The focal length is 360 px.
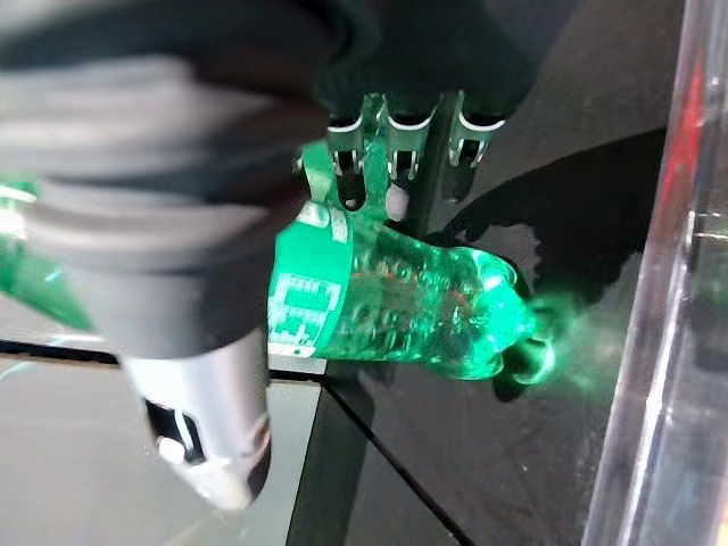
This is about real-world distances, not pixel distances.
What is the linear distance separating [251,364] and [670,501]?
0.157m

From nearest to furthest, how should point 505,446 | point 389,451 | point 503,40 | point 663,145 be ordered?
point 503,40 → point 663,145 → point 505,446 → point 389,451

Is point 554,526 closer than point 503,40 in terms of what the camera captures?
No

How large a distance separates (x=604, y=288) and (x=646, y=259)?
1.9cm

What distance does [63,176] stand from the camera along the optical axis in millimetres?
47

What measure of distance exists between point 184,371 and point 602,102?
0.677 ft

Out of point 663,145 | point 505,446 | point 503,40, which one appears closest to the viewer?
point 503,40

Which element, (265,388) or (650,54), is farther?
(650,54)

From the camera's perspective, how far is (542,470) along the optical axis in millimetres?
171

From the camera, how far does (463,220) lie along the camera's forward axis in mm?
245

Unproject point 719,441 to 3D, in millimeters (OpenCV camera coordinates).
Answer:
(123, 50, 116)

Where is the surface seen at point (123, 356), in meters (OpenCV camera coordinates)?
(-0.041, 0.012, 0.066)

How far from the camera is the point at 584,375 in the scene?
0.517 ft

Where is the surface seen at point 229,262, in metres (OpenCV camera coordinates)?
(-0.019, -0.005, 0.057)

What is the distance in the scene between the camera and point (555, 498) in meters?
0.163

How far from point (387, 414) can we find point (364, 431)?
5.1 cm

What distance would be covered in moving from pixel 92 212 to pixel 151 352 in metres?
0.025

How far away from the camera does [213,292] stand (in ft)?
0.194

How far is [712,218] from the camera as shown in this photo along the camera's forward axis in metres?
0.127

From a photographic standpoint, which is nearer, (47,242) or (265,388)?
(47,242)

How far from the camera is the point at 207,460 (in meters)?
0.077

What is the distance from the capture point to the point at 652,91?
0.482ft

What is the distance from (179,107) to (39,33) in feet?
0.046
